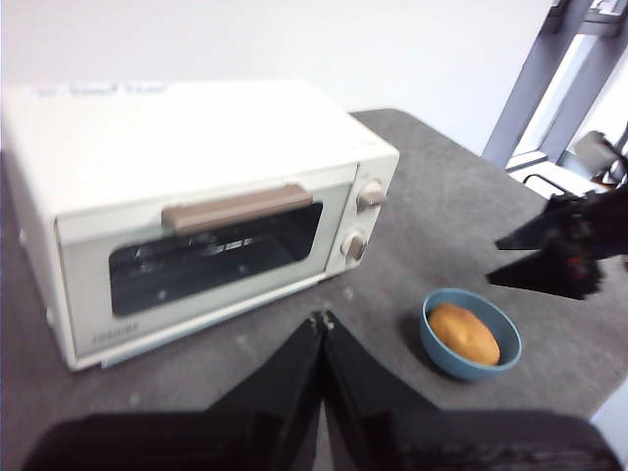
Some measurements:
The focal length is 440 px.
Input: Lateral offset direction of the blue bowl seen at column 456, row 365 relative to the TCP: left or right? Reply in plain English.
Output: To line up with the blue bowl seen at column 456, row 365, the gripper must shift right.
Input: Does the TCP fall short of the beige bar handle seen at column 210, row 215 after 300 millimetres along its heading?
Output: no
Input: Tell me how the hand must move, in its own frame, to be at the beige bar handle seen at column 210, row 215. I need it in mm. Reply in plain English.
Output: In the gripper's own frame, the offset from the fingertips to the beige bar handle seen at column 210, row 215 is 92 millimetres to the left, 41 millimetres down and 244 millimetres forward.
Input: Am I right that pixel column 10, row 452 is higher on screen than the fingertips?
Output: No.
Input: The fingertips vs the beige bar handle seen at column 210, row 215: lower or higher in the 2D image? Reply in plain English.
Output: The fingertips are lower in the 2D image.
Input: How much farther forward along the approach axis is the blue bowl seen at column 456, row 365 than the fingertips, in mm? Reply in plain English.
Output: For the fingertips to be even with the blue bowl seen at column 456, row 365, the arm must advance 320 millimetres.
